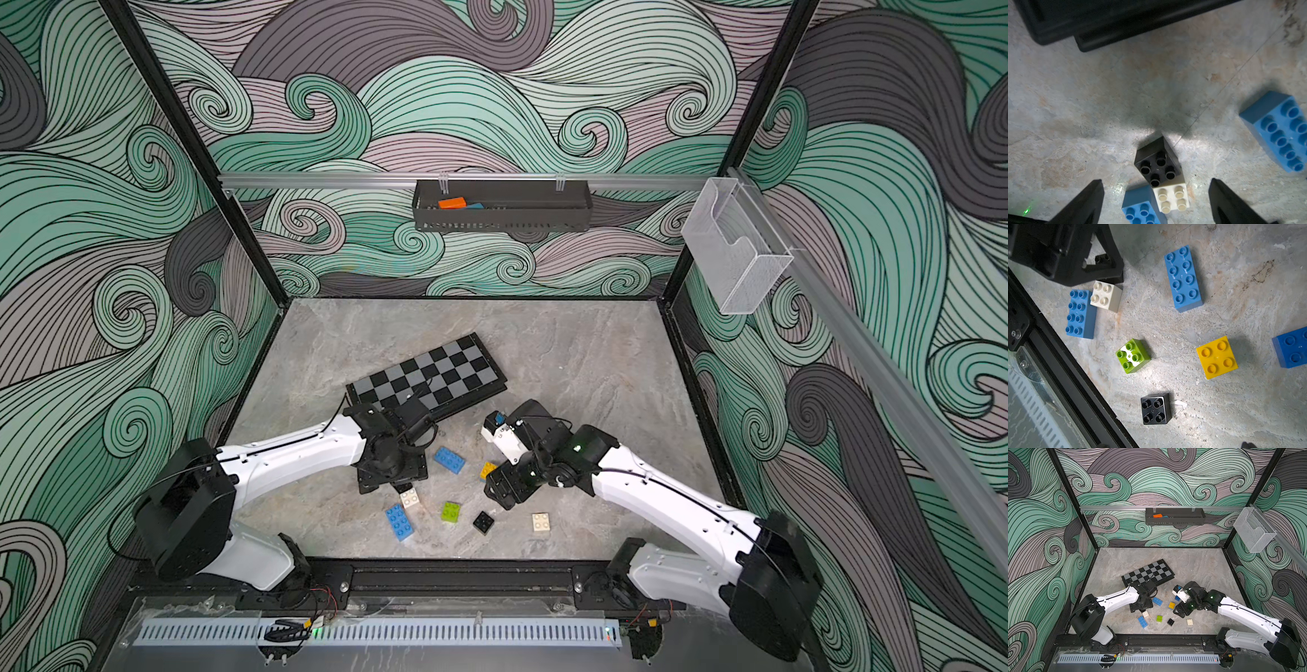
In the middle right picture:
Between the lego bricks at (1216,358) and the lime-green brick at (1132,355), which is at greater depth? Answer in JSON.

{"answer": "lime-green brick"}

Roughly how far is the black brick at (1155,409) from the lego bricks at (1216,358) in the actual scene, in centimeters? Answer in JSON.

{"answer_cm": 10}

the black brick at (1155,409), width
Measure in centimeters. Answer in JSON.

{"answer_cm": 4}

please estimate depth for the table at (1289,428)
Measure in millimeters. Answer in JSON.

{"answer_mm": 176}

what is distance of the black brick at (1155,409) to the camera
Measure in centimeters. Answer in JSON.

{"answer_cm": 20}

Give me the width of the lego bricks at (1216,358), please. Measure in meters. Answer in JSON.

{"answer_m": 0.03}

